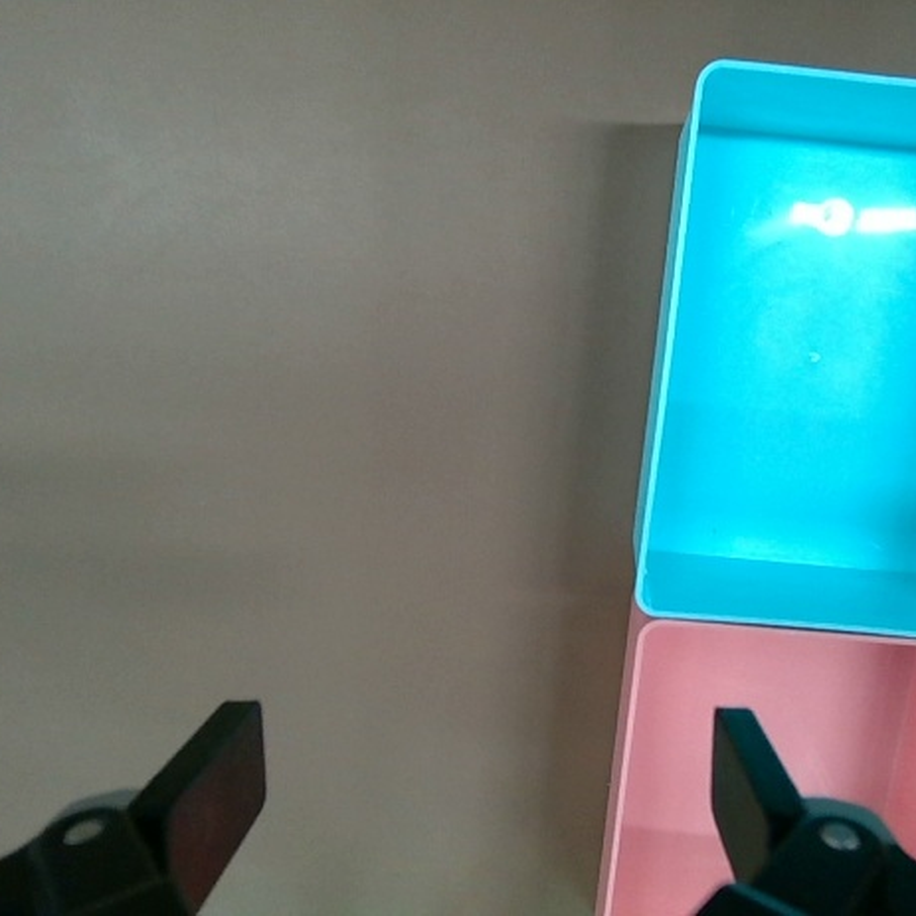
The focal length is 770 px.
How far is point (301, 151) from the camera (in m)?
0.51
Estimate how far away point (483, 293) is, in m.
0.53
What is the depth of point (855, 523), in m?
0.56
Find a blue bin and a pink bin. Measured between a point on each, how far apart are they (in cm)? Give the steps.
Blue bin: at (885, 248), depth: about 52.8 cm
Pink bin: at (889, 727), depth: about 58.9 cm
Offset in the image plane: about 35.7 cm
Depth offset = 58.9 - 52.8 = 6.1 cm
Distance = sqrt(offset in the image plane^2 + depth offset^2) = sqrt(35.7^2 + 6.1^2) = 36.2 cm
